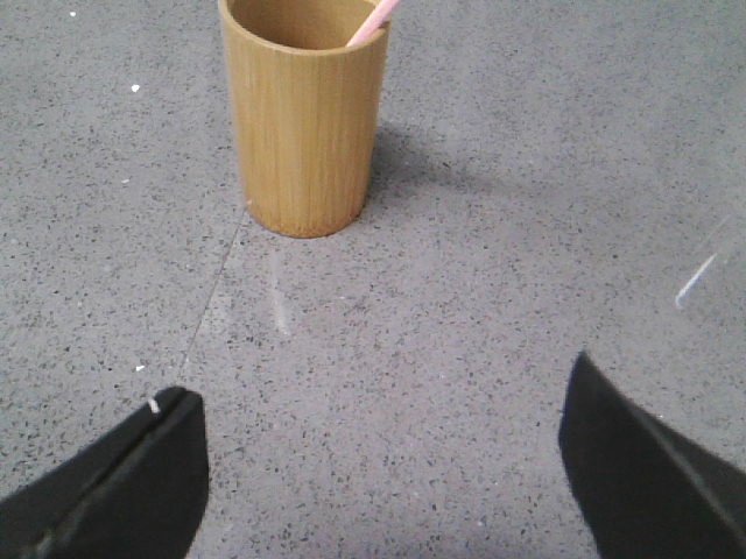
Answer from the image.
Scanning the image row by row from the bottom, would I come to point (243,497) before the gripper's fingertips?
yes
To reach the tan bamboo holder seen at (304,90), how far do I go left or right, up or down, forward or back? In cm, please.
3.4 centimeters to the left, then 5.4 centimeters up, then 17.9 centimeters forward
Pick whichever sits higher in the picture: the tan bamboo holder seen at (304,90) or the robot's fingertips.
the tan bamboo holder seen at (304,90)
